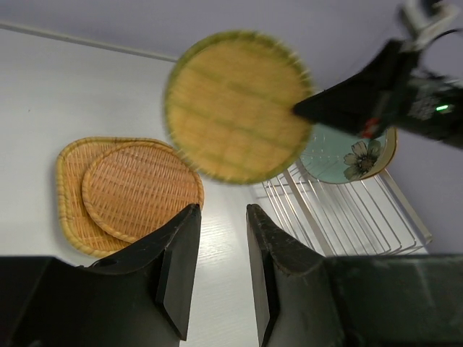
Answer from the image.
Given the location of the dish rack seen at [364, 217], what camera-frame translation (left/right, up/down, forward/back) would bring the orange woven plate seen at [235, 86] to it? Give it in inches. right by 12.5, down by 8.0, forward by 14.2
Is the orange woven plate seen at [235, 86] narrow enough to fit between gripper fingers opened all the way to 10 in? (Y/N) Y
